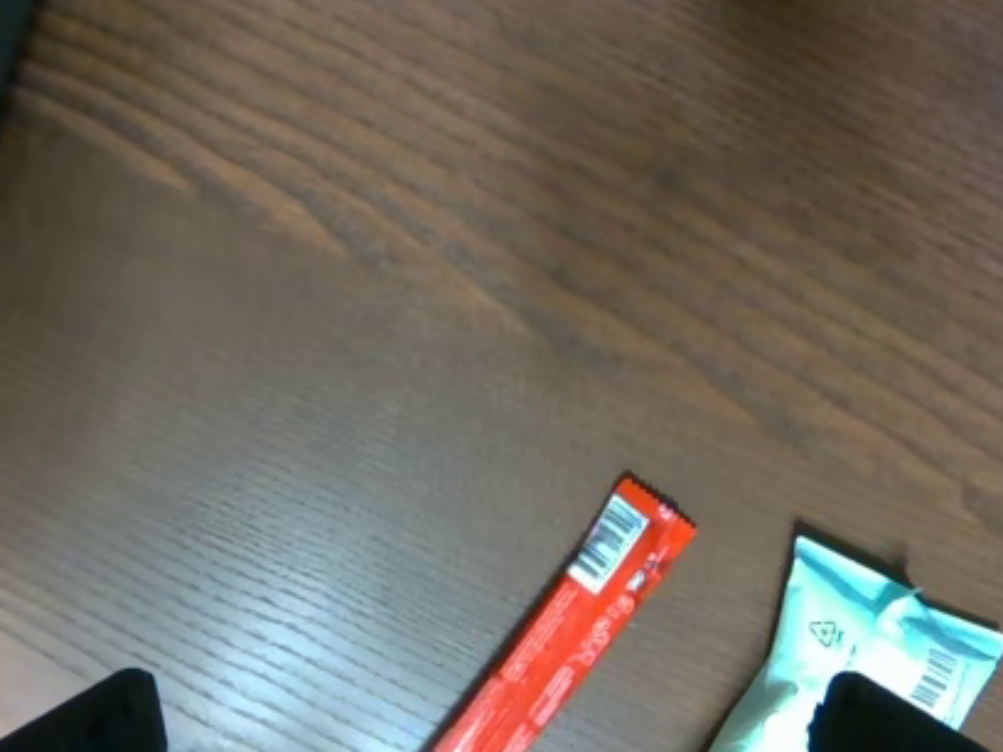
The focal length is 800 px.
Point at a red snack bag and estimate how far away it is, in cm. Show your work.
Pixel: (640, 534)
Opposite edges: (506, 654), (566, 698)
Apparent size = sqrt((566 - 506)**2 + (698 - 654)**2) = 74 px
True size ~ 2.7 cm
Depth = focal length * true size / apparent size = 800 * 2.7 / 74 = 29.2 cm
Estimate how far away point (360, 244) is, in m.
0.287
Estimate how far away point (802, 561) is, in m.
0.279
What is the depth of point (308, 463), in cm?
29.1
